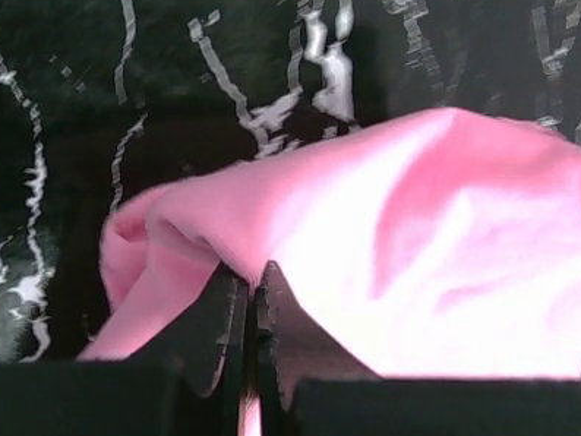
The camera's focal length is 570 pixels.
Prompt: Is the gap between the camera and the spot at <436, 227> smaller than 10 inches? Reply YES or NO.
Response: YES

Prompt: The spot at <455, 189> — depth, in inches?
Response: 6.9 inches

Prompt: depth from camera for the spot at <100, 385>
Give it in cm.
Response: 3.3 centimeters

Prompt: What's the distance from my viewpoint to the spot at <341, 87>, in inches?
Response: 9.3 inches

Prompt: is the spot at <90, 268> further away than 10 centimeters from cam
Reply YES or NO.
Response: YES

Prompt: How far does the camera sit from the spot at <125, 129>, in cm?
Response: 18.9 centimeters

